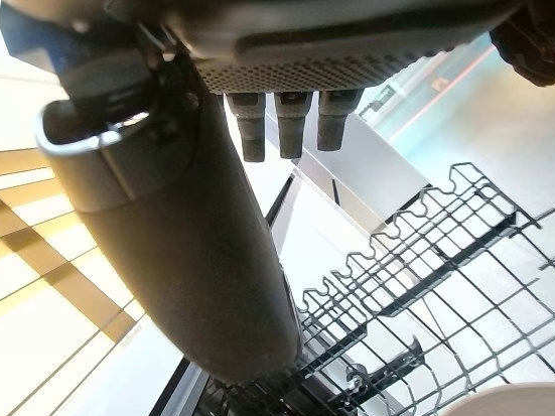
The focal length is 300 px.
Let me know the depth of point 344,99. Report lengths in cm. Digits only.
11.8
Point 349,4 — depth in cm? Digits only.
4.9
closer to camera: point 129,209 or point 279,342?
point 129,209
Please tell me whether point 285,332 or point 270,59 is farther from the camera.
point 285,332
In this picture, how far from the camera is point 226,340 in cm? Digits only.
7.6
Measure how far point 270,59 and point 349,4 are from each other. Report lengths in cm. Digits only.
1.7
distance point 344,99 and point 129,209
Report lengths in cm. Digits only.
9.1
